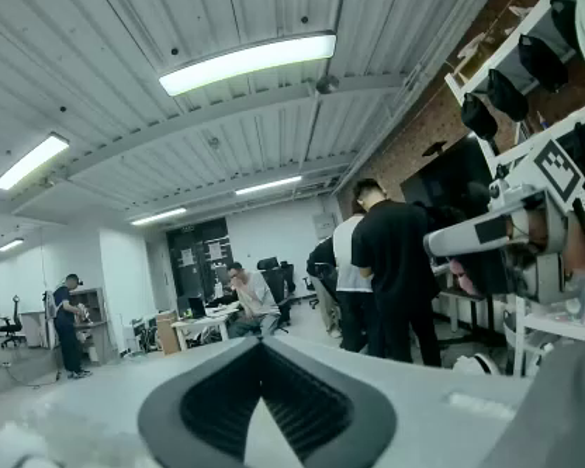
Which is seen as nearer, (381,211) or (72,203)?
(381,211)

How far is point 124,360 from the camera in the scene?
2.474m

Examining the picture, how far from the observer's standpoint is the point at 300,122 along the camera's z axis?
2.582 m

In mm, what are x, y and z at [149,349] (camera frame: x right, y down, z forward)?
(-2407, 2078, 2924)

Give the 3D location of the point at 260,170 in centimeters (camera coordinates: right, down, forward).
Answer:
(-55.3, -115.3, 371.3)

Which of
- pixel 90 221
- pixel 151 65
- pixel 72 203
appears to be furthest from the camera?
pixel 90 221

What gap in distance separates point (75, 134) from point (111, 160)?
0.497m

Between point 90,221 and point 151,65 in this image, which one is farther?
point 90,221

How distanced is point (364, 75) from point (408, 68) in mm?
548

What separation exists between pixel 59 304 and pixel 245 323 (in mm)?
2525

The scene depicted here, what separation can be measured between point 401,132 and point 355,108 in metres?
0.658

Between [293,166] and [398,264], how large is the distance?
3023 millimetres

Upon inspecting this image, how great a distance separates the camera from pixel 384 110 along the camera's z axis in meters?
2.666

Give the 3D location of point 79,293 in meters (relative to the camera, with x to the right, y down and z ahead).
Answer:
(-3.702, 1.118, 2.550)

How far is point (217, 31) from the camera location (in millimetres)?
1081

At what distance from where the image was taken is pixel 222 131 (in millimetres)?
2293

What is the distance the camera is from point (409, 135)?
2.307m

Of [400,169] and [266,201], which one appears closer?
[400,169]

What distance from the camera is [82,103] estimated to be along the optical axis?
1.081 meters

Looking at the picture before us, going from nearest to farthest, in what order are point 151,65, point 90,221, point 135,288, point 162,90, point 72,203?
1. point 151,65
2. point 162,90
3. point 72,203
4. point 90,221
5. point 135,288

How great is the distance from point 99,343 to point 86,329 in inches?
12.57

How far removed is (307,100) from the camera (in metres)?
1.915

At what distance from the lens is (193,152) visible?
98.78 inches
